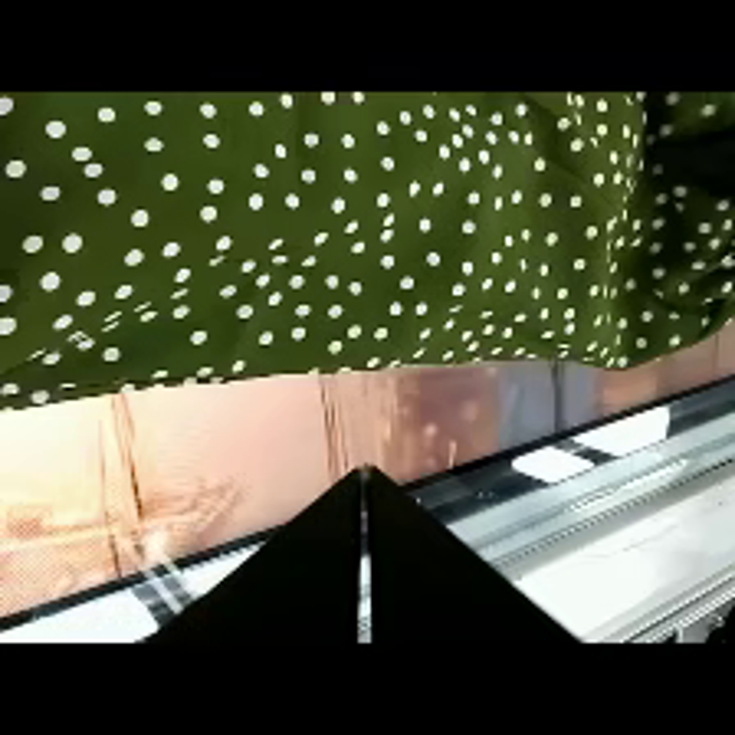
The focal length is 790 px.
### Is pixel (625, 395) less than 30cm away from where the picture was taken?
no

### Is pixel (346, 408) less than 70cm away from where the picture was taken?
yes

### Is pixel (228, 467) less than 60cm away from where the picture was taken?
yes

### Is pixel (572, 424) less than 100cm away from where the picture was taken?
yes

